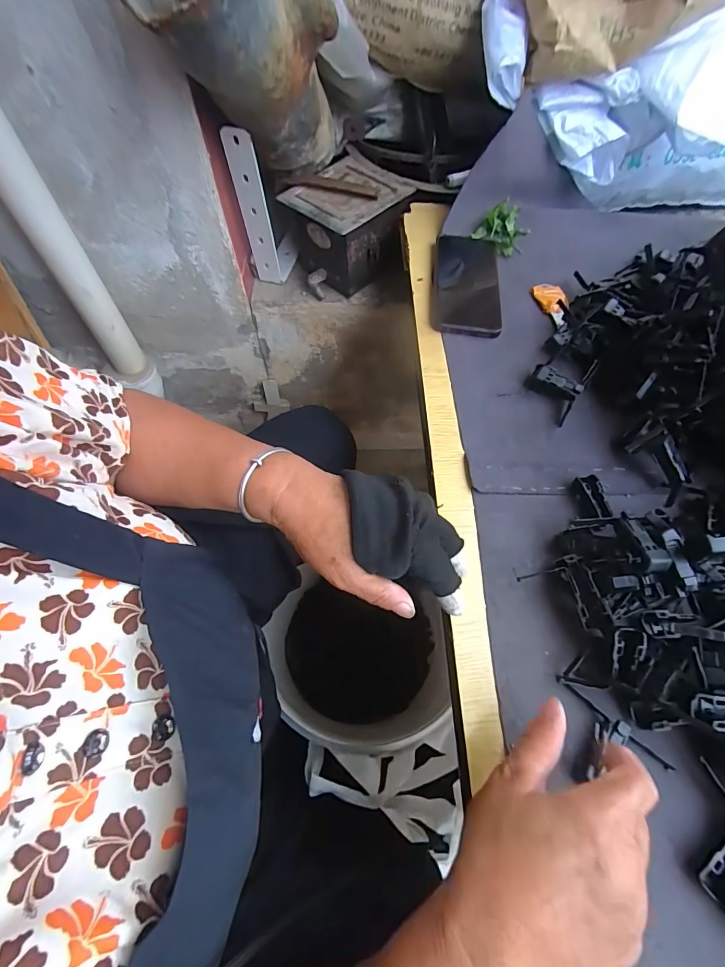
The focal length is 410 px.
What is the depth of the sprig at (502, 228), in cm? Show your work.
Opposite edges: (508, 199), (479, 240)
True span ≈ 6.6 cm
Apparent span = √((508 - 479)² + (240 - 199)²) = 50 px
Distance = focal length · true span / apparent span = 410 · 6.6 / 50 = 54.1 cm
